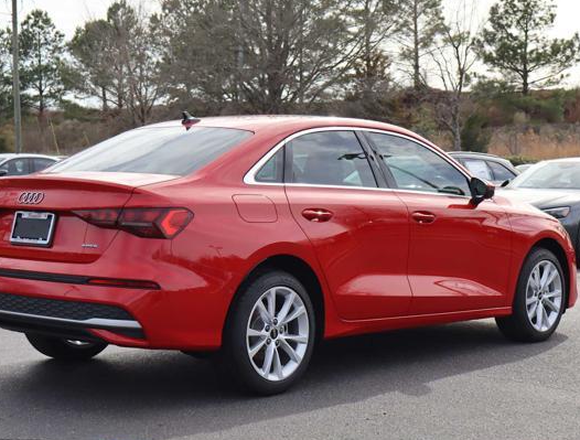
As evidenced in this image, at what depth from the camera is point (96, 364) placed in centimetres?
672

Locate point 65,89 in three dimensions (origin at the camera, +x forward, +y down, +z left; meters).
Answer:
(74.25, -9.44, 16.29)

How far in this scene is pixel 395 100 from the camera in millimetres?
41376

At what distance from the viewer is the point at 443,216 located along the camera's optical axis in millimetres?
6922

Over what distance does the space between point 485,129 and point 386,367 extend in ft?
142

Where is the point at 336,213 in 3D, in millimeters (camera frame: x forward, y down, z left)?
(6178, -40, -282)

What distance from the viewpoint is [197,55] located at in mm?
35777

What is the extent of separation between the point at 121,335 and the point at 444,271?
2570 mm

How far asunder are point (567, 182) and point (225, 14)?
23.1 m

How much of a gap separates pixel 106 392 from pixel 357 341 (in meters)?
2.43

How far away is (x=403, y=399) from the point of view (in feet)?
19.4

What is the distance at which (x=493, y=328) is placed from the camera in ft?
27.7

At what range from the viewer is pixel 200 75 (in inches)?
1416

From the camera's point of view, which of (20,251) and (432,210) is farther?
(432,210)

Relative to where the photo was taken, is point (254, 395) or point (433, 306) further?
point (433, 306)

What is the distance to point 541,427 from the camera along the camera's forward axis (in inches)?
211

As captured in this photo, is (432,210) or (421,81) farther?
(421,81)

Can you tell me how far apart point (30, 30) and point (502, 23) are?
39.2 m

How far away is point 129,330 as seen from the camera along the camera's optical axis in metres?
5.22

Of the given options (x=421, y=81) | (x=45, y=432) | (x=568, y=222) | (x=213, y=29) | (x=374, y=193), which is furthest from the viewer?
(x=421, y=81)

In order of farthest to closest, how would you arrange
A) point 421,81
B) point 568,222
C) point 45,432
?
point 421,81 → point 568,222 → point 45,432

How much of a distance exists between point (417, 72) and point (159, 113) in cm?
1055

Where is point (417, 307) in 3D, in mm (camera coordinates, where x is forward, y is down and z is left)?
(6749, 572, -835)
